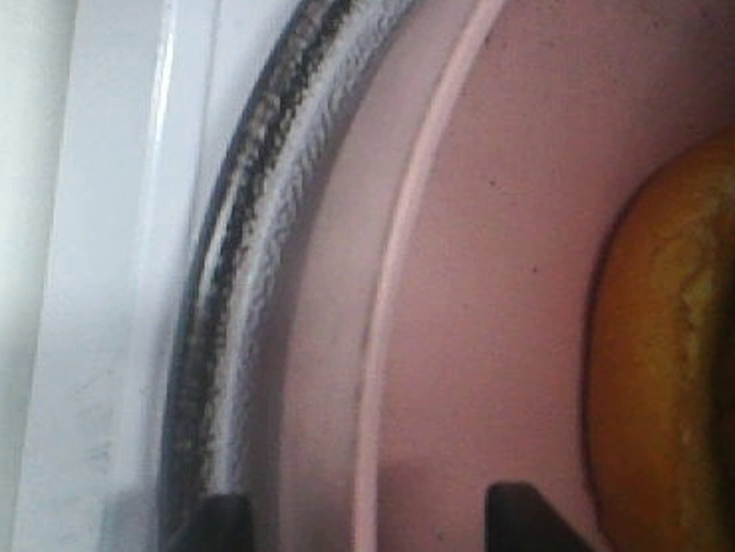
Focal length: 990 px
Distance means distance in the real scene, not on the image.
Input: I'd like to know the distance between pixel (724, 94) and pixel (165, 183). Reply in plain English.
Output: Taking depth into account, pixel (724, 94) and pixel (165, 183) are 11.6 cm apart.
Input: Compare the depth of pixel (142, 167) and pixel (724, 94); which is closer to the camera? Reply in plain English.
Output: Of pixel (142, 167) and pixel (724, 94), nearest the camera position is pixel (142, 167).
Input: If I'm looking through this camera, how far away is pixel (94, 465)? Reply in plain English.
Output: In camera coordinates, pixel (94, 465) has a depth of 13.3 cm.
Input: Say the depth of pixel (364, 0). Reply in plain English.
Output: The image puts pixel (364, 0) at a depth of 13.9 cm.
Input: Now determine: pixel (724, 66) or pixel (165, 183), which is farther from the camera? Reply in plain English.
Output: For pixel (724, 66) versus pixel (165, 183), the deeper object is pixel (724, 66).
Input: From pixel (724, 66), how far is pixel (622, 429)? Reply in plain English.
Output: The straight-line distance between pixel (724, 66) and pixel (622, 429) is 7.4 cm.
Input: At what distance from the camera does pixel (622, 429) appear? Reply in plain English.
Output: Looking through the camera, pixel (622, 429) is about 17.0 cm away.
